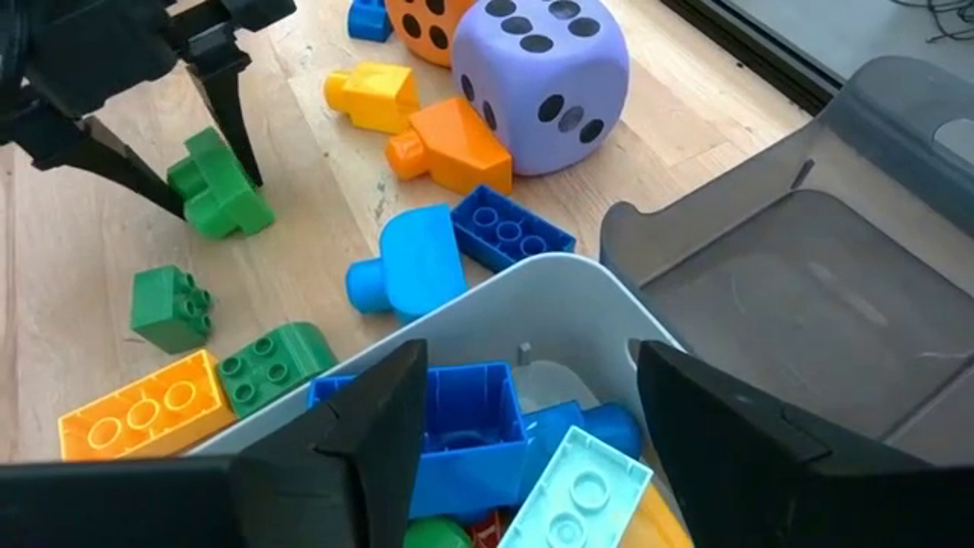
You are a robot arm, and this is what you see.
(1) What up/down adjustment of the end effector, in its own frame, centers it on the orange block located at column 449, row 149?
Solution: It's 2.5 centimetres up.
(2) left or right of the gripper, the small green block located at column 168, row 302?
Solution: Looks like left.
(3) Tell me the along-axis distance from the gripper's tips to the lavender die.
Solution: About 16.8 centimetres along the axis.
(4) Given the gripper's current pointing direction, how far ahead of the fingertips is the orange block located at column 449, row 149?
Solution: The orange block located at column 449, row 149: 18.9 centimetres.
(5) would 8 centimetres of forward travel leave the gripper short of the small green block located at column 168, row 302
Solution: yes
